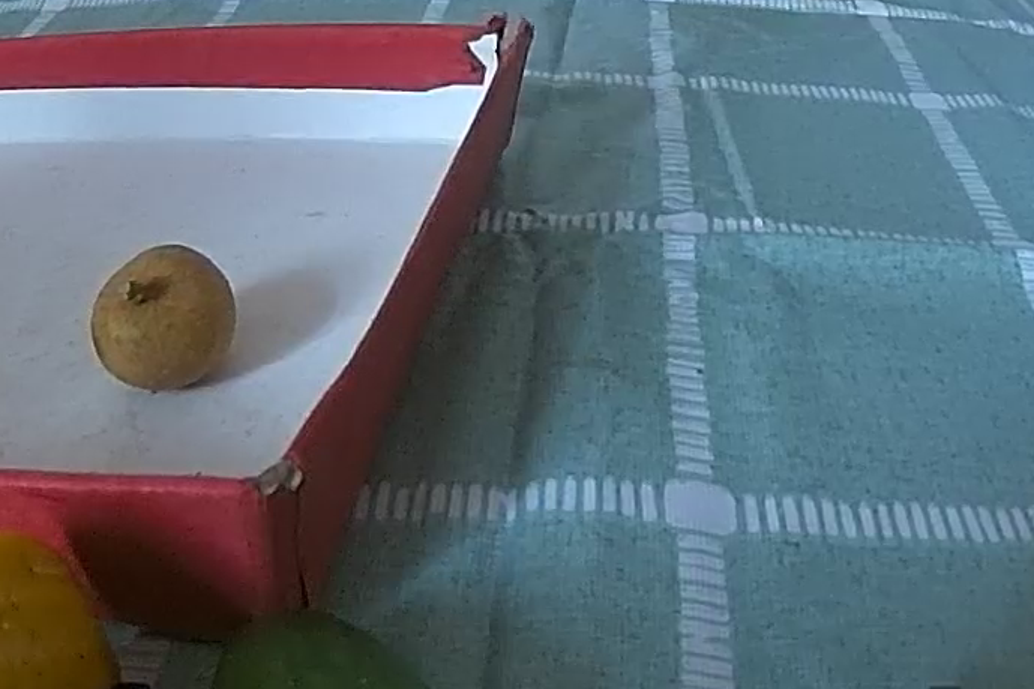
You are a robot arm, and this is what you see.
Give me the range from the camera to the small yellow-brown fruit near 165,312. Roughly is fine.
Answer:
~21 centimetres
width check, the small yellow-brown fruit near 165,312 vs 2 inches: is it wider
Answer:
no
